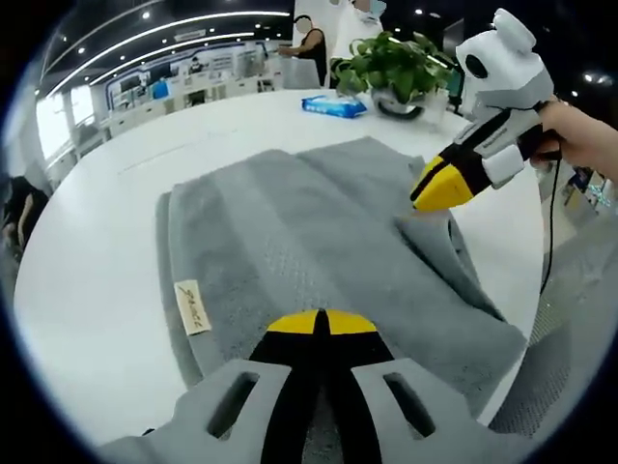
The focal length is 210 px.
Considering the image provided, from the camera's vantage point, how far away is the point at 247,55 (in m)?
2.289

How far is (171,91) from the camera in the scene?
1.779 metres

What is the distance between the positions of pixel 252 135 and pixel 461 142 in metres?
0.349

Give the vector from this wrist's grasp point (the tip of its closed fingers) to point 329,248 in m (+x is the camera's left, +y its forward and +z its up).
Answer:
(-0.012, 0.030, 0.033)

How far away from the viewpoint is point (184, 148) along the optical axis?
32.3 cm

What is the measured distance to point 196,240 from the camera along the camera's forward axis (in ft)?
0.491

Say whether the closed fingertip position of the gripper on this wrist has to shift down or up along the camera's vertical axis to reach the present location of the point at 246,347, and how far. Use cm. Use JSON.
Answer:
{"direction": "down", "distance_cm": 1.9}

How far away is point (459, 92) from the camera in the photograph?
119.4 cm

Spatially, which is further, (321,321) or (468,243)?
(468,243)

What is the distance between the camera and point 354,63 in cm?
46.7

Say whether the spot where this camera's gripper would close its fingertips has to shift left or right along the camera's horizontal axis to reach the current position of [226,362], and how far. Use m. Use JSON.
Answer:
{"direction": "left", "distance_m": 0.048}

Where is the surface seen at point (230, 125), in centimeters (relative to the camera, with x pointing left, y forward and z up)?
(20.7, 41.7, 23.9)

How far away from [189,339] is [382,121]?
0.612 metres

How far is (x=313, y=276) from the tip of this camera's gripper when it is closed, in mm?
19

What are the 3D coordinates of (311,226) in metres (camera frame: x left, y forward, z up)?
(0.004, 0.169, -0.001)

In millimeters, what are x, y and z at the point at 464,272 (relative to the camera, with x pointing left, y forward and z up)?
(-114, 125, -36)

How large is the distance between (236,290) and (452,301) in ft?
0.508

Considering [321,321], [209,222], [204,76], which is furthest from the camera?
[204,76]

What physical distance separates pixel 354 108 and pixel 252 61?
3158 mm

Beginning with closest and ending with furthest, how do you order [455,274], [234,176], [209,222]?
[455,274] < [209,222] < [234,176]

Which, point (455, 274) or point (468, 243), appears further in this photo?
point (468, 243)

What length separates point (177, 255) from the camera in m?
0.136

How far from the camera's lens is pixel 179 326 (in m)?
0.101

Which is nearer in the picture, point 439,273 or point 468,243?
point 439,273

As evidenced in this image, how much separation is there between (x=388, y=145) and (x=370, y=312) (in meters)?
0.335

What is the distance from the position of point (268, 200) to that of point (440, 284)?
0.551 ft

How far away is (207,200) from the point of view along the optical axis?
18.7 centimetres
